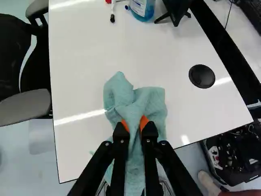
What's the range from the camera to the black stand near (175, 12), in cm? -> 30.8
If I'm looking through this camera, how far away is the round black cap near (202, 76), in cm? -> 32.7
Report the depth value at the blue bottle near (142, 9). [cm] -> 34.3
How far is the point at (152, 70) from where the picture was taken, in cm? -> 33.7
Tell me the distance between the black stand near (175, 12) and the blue bottle near (142, 9). [cm] -> 11.6
Depth reading at the point at (236, 15), in cm? -> 39.3
